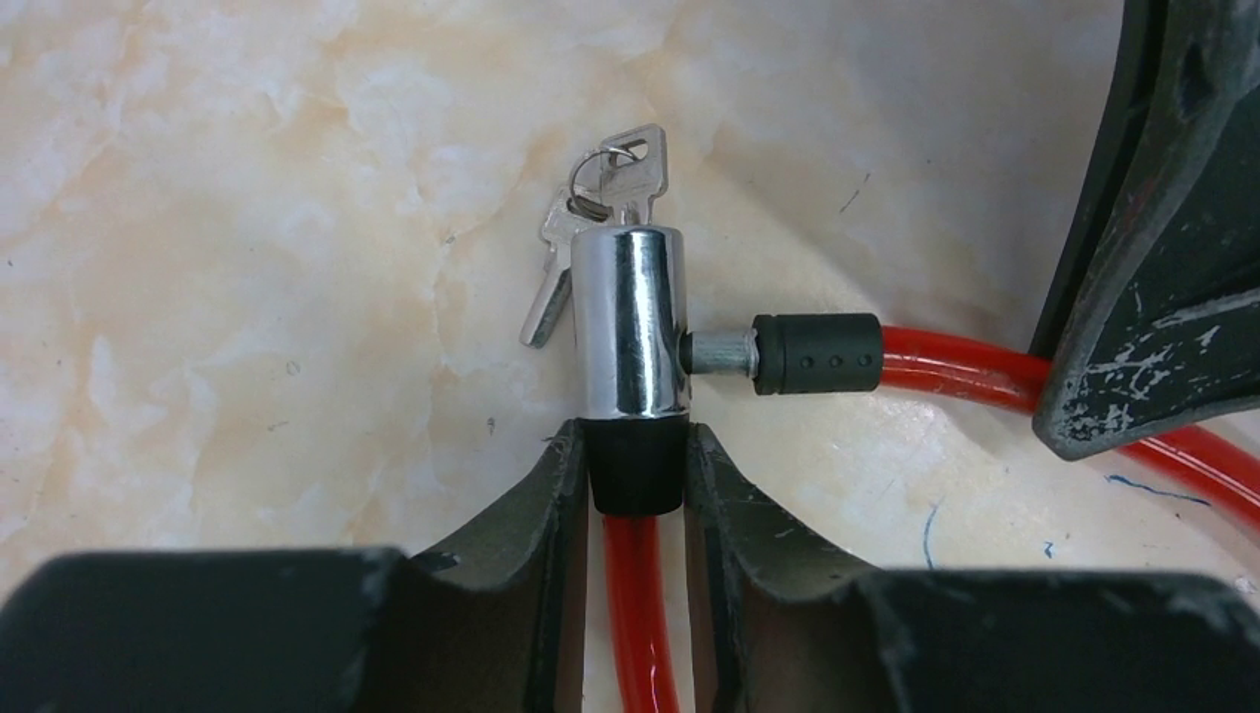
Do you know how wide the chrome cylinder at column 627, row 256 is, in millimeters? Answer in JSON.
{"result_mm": 23}

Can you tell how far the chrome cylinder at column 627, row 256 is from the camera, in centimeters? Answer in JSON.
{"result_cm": 12.9}

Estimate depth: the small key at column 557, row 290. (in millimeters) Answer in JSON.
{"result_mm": 154}

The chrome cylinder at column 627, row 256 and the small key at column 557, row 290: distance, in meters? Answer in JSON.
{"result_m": 0.030}

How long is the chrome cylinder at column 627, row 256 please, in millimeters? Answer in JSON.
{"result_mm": 39}

